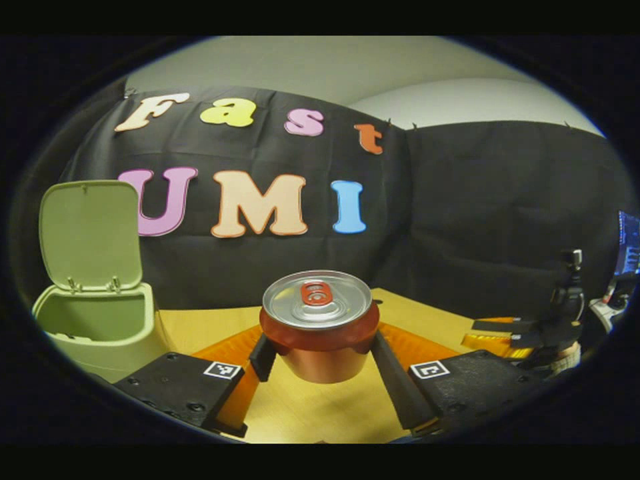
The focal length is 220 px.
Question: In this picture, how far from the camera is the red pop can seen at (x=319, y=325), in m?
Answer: Maybe 0.099m.

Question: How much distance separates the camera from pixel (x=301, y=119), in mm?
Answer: 764mm or so.

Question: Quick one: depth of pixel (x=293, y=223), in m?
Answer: Roughly 0.767m from the viewpoint.

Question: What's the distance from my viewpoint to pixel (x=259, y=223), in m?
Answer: Roughly 0.710m from the viewpoint.

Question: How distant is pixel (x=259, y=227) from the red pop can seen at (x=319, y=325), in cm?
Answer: My estimate is 65.5cm.

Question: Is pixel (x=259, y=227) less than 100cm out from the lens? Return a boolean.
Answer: True

